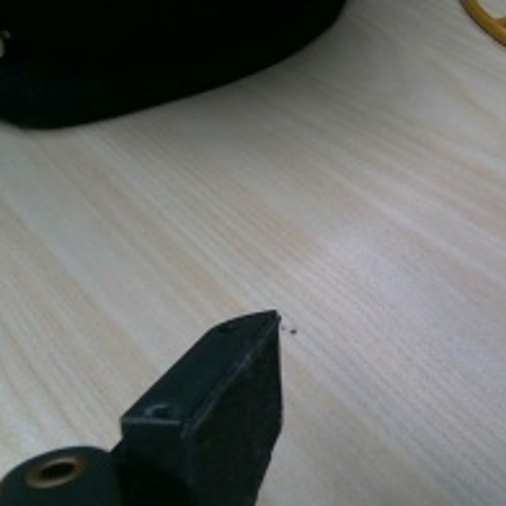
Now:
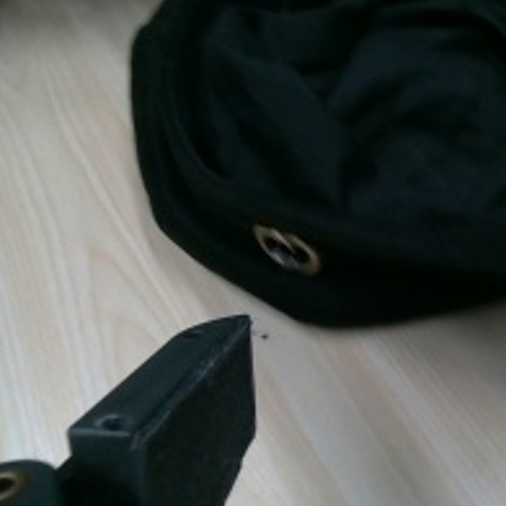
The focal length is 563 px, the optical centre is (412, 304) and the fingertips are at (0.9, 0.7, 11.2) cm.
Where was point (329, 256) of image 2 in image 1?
[11, 33]
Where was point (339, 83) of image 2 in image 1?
out of view
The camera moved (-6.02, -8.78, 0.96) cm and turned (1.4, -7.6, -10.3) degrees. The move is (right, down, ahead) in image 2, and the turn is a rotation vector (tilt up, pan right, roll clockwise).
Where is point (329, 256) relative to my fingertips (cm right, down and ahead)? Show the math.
In image 1: (11, 33)
Lens distortion: small
Without the rotation = (11, 33) rotated by (-1.4, 7.6, 10.3) degrees = (165, 14)
Disparity in y = 14 - 256 = -242 px
Pixels from centre = 14 - 304 = -290 px
Depth = (focal length · move down - pixels from centre · move ahead) / disparity = (563 · (-8.78) - (-290) · 0.96) / (-242) = (-4943.14 - (-278.4)) / (-242) = -4664.74 / (-242) = 19.3 cm
Right of the camera = (x - centre x) · depth / focal length = (329 - 412) · 19.3 / 563 = -2.8 cm
Down from the camera = (y - centre y) · depth / focal length = (256 - 304) · 19.3 / 563 = -1.6 cm
From the fingertips = (right, down, depth) - fingertips = (-2.8, -1.6, 19.3) - (0.9, 0.7, 11.2) = (-3.7, -2.3, 8.1) cm
Between the fingers? no
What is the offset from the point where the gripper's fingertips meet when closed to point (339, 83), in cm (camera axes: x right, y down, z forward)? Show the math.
In image 1: out of view, so can't triangulate
Depth by eye ≈ 24.2 cm
Right of the camera = (x - centre x) · depth / focal length = (339 - 412) · 24.2 / 563 = -3.1 cm
Down from the camera = (y - centre y) · depth / focal length = (83 - 304) · 24.2 / 563 = -9.5 cm
From the fingertips = (right, down, depth) - fingertips = (-3.1, -9.5, 24.2) - (0.9, 0.7, 11.2) = (-4.0, -10.2, 13.0) cm
Between the fingers? no
